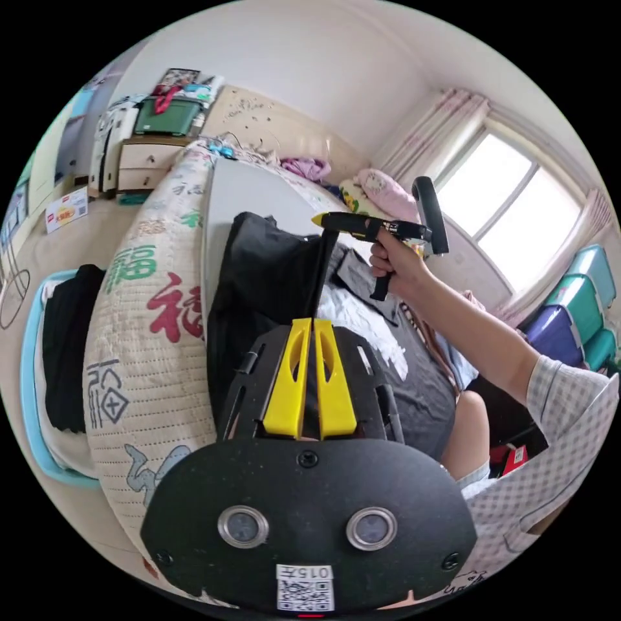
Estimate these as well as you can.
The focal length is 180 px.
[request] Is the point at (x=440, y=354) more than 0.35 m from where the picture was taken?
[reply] Yep
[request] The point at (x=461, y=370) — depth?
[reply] About 0.481 m
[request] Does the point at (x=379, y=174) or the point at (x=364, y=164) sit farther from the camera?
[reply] The point at (x=364, y=164)
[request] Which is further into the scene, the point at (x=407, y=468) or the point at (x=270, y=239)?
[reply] The point at (x=270, y=239)
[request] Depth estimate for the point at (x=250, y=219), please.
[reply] About 0.359 m
